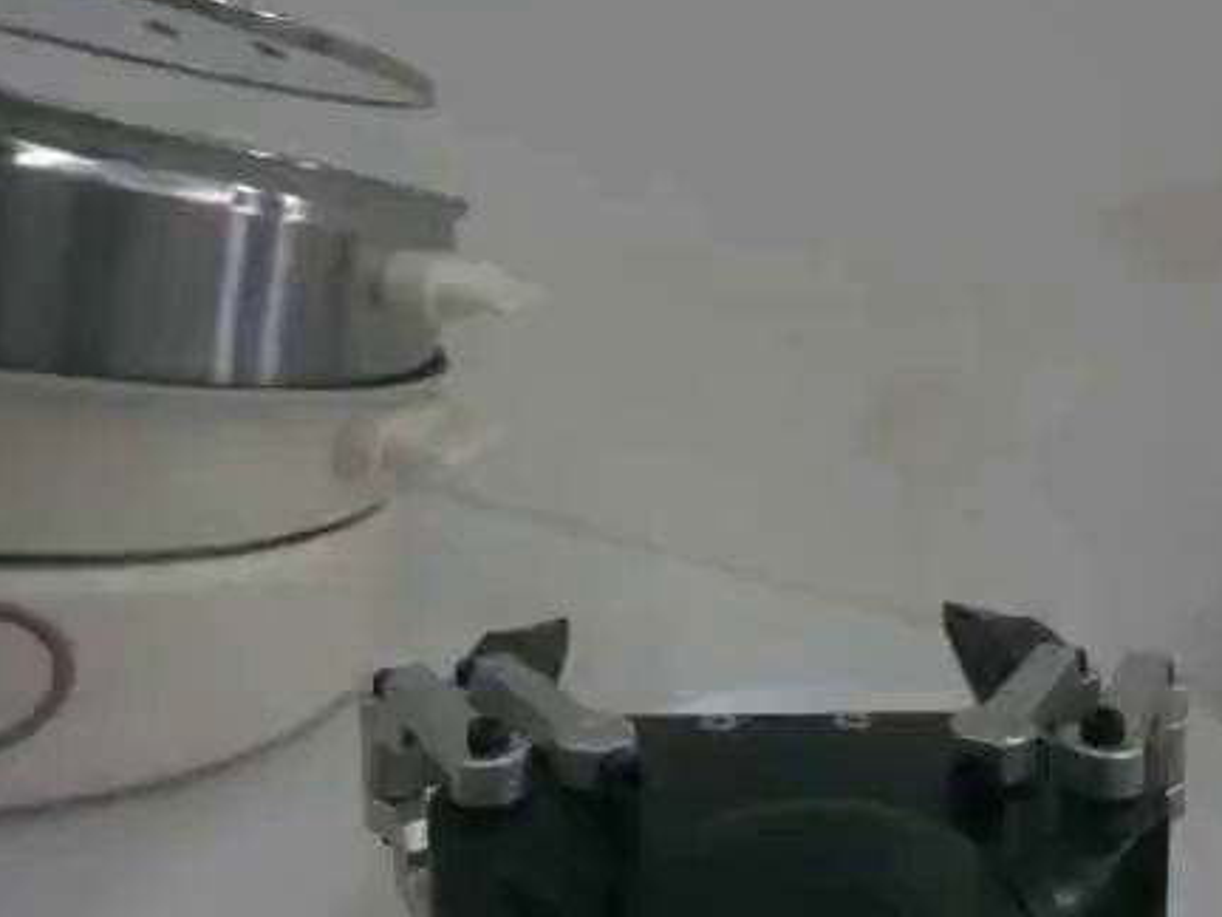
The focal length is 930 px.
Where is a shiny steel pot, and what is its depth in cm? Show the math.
Pixel: (49, 239)
Edges: (86, 374), (135, 129)
Apparent size = √((135 - 86)² + (374 - 129)²) = 250 px
Physical size ≈ 7.2 cm
Depth = focal length × physical size / apparent size = 930 × 7.2 / 250 = 26.8 cm
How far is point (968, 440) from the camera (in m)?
0.667
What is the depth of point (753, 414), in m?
0.677
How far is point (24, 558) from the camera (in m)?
0.273
